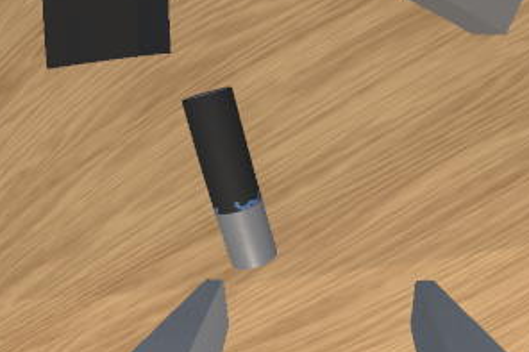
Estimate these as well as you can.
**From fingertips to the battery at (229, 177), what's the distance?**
64 millimetres

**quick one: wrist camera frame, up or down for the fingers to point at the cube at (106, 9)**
Up

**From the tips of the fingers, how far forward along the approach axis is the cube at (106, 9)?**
38 millimetres

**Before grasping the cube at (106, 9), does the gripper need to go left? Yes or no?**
Yes

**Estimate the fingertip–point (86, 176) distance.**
119 millimetres

